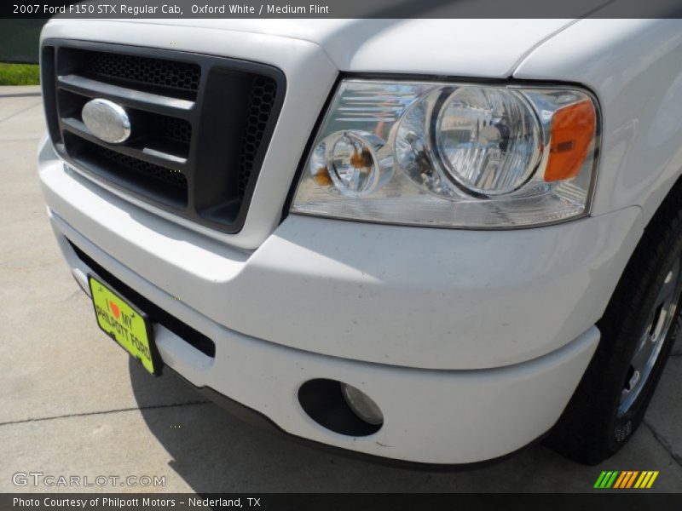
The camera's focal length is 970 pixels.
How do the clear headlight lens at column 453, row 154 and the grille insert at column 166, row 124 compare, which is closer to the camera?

the clear headlight lens

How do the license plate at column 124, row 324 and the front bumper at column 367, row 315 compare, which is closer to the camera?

the front bumper

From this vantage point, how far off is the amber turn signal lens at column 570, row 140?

about 5.0 ft

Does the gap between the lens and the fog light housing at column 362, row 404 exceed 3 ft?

yep

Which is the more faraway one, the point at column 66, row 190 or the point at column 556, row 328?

the point at column 66, row 190

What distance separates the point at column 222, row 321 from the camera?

about 5.6 ft

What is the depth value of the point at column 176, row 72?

about 6.0 ft

